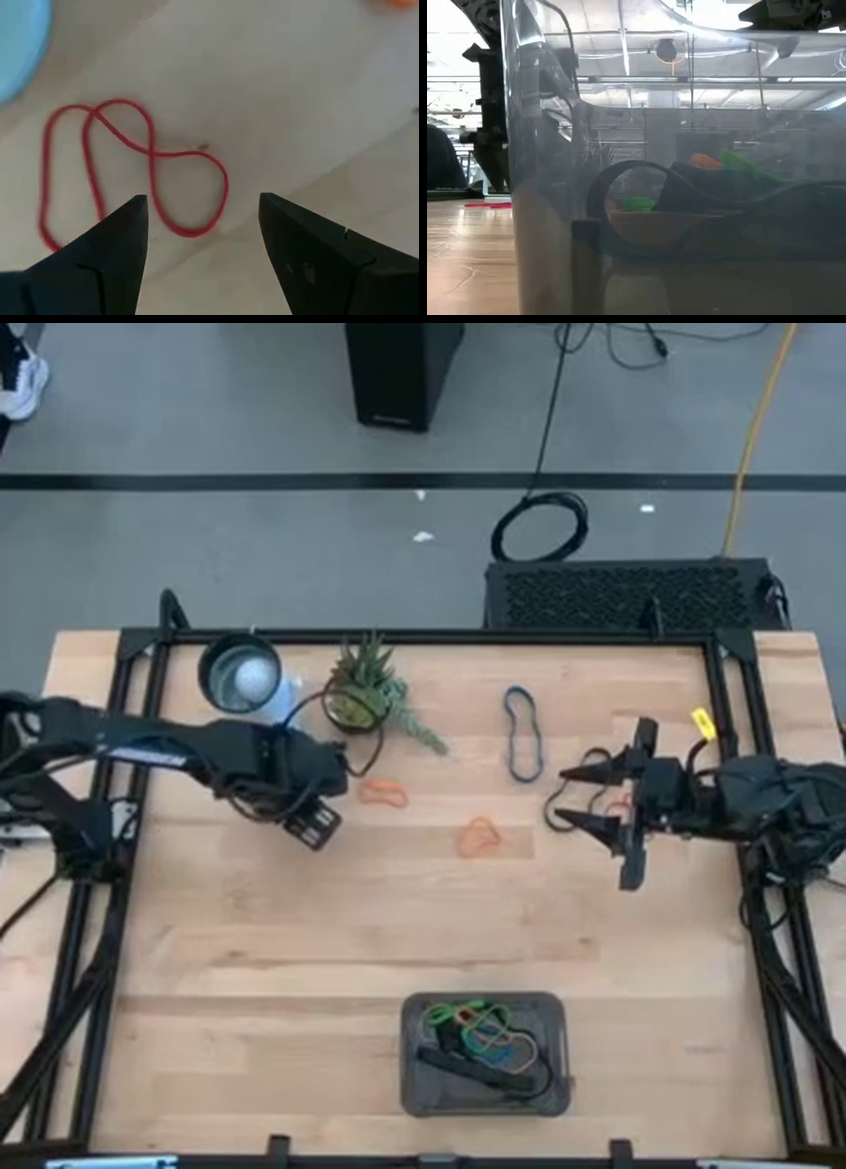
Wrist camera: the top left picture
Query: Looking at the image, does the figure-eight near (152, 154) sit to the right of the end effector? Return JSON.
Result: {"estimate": false}
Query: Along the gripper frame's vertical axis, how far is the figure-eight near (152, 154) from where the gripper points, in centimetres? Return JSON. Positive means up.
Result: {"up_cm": 0.8}
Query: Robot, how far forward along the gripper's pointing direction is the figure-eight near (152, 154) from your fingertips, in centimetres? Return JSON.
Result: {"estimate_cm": 2.8}
